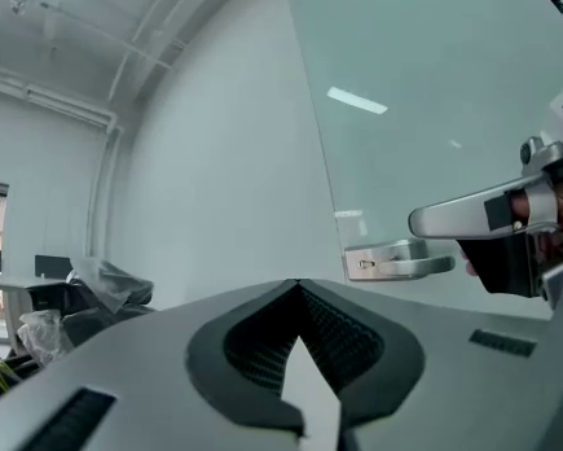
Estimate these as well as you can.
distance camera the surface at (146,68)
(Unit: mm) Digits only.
1940
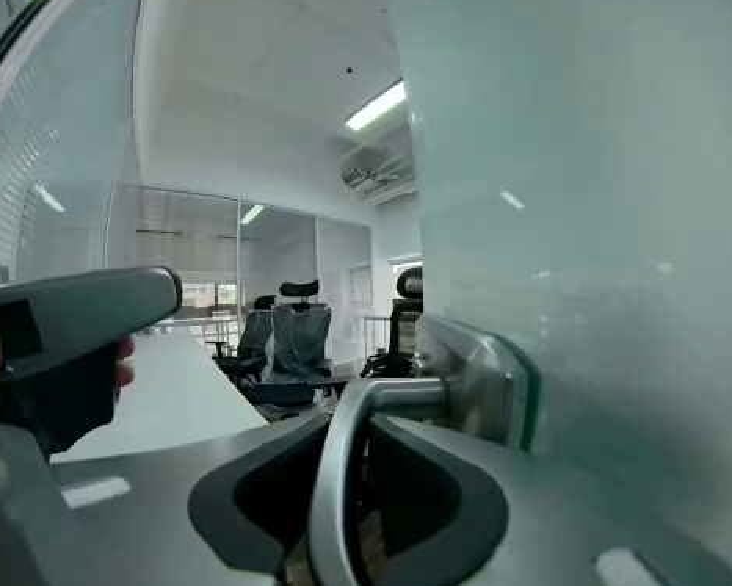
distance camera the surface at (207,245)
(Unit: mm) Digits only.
2801
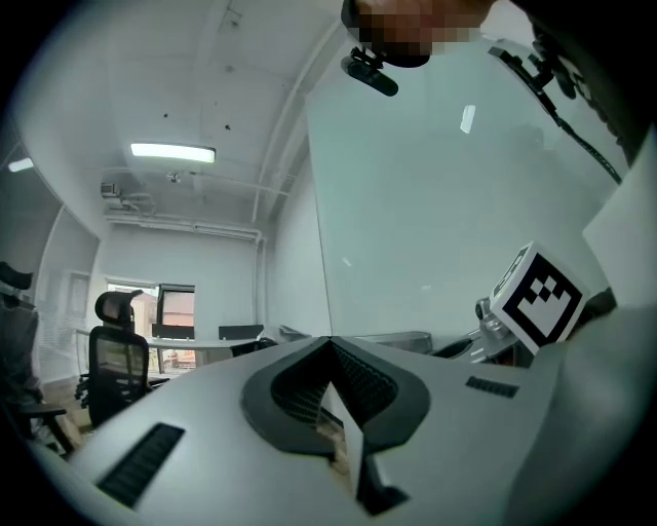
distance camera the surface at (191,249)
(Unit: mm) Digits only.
2636
